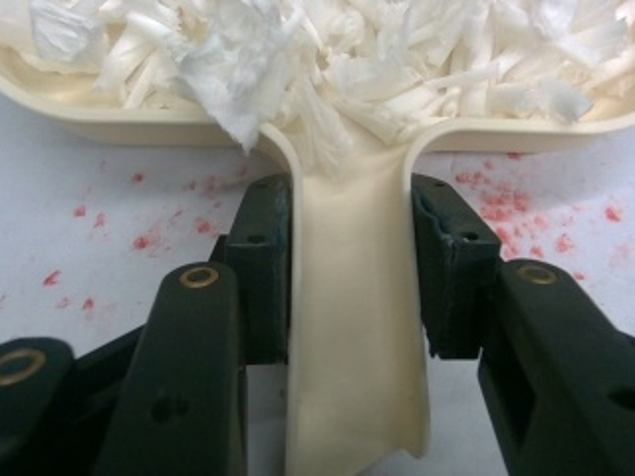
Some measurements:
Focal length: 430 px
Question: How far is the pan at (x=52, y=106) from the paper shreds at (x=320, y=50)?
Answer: 54 millimeters.

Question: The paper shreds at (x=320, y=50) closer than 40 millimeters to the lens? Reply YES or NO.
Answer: NO.

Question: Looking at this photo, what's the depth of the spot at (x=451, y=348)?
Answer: 74 millimeters.

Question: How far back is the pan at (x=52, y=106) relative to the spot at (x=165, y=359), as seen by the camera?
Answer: 31 millimeters.

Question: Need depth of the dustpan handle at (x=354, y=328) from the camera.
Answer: 90 millimeters.

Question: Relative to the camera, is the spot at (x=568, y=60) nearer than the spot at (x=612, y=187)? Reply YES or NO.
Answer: YES.

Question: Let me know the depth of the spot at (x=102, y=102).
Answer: 95 millimeters.

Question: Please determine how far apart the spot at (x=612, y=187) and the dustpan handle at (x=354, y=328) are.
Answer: 89 millimeters.

